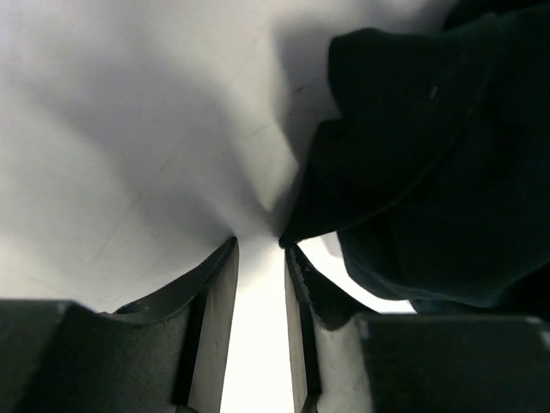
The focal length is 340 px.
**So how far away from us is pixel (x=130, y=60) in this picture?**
~8.3 cm

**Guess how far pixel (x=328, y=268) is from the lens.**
~20.9 cm

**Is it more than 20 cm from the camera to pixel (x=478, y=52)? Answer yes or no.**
no

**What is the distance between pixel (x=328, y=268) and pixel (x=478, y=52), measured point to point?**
~14.5 cm

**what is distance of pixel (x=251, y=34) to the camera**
~9.2 cm

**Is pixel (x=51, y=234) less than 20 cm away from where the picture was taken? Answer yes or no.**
yes

